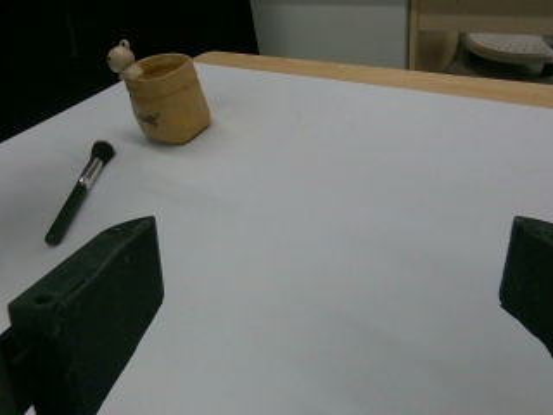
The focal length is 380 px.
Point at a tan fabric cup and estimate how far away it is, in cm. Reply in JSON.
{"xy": [163, 87], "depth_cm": 37.2}
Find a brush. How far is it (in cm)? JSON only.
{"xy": [102, 151], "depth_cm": 41.0}
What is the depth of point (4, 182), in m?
0.411
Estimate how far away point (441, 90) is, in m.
0.457
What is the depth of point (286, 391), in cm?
19.8
